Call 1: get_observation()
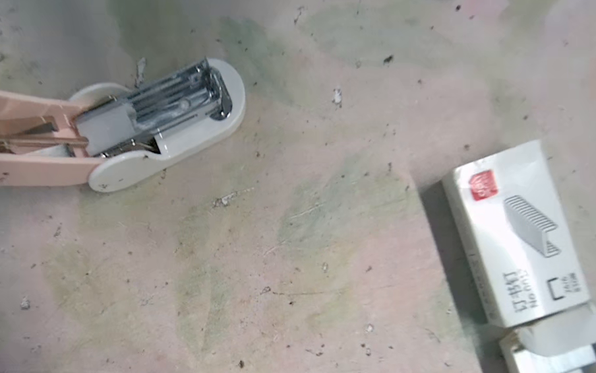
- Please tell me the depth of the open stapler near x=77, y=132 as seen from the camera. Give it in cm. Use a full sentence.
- In this image, the depth of the open stapler near x=77, y=132 is roughly 14.3 centimetres.
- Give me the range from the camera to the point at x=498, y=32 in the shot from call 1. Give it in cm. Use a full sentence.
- The distance between the camera and the point at x=498, y=32 in the shot from call 1 comes out to 19.7 centimetres.
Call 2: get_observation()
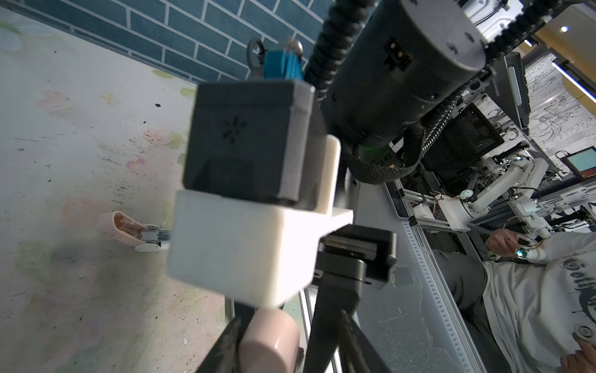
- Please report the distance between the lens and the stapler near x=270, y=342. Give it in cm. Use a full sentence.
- The range from the camera to the stapler near x=270, y=342 is 7.8 centimetres.
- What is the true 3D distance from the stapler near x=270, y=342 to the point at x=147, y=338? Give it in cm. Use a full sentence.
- Going straight from the stapler near x=270, y=342 to the point at x=147, y=338 covers 25.4 centimetres.
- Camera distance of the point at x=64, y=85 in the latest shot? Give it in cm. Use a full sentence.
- The point at x=64, y=85 in the latest shot lies at roughly 32.4 centimetres from the camera.
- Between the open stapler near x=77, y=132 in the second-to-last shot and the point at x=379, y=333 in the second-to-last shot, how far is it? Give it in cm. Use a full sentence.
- The vector from the point at x=379, y=333 in the second-to-last shot to the open stapler near x=77, y=132 in the second-to-last shot has a length of 12.7 centimetres.
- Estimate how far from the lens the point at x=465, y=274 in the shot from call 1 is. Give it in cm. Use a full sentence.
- The camera sees the point at x=465, y=274 in the shot from call 1 at a depth of 17.8 centimetres.
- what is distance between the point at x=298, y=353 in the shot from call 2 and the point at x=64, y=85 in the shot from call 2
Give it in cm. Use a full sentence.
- As the crow flies, the point at x=298, y=353 in the shot from call 2 to the point at x=64, y=85 in the shot from call 2 is 48.3 centimetres.
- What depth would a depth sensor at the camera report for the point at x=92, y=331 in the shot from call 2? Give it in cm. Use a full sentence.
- The point at x=92, y=331 in the shot from call 2 lies at roughly 22.5 centimetres from the camera.
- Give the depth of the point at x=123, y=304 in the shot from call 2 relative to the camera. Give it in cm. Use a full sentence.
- The estimated depth of the point at x=123, y=304 in the shot from call 2 from the camera is 24.8 centimetres.
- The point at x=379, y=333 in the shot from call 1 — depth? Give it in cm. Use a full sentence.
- The point at x=379, y=333 in the shot from call 1 lies at roughly 17.0 centimetres from the camera.
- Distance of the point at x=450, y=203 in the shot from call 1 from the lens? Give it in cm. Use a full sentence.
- The estimated depth of the point at x=450, y=203 in the shot from call 1 from the camera is 17.8 centimetres.
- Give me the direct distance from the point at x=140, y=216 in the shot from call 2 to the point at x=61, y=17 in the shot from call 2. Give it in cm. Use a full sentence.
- Measured in 3D, the distance from the point at x=140, y=216 in the shot from call 2 to the point at x=61, y=17 in the shot from call 2 is 40.6 centimetres.
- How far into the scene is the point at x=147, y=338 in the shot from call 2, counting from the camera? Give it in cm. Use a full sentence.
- By my estimate, the point at x=147, y=338 in the shot from call 2 is 24.6 centimetres from the camera.
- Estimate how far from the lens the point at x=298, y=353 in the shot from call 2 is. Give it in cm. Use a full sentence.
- By my estimate, the point at x=298, y=353 in the shot from call 2 is 9.9 centimetres from the camera.
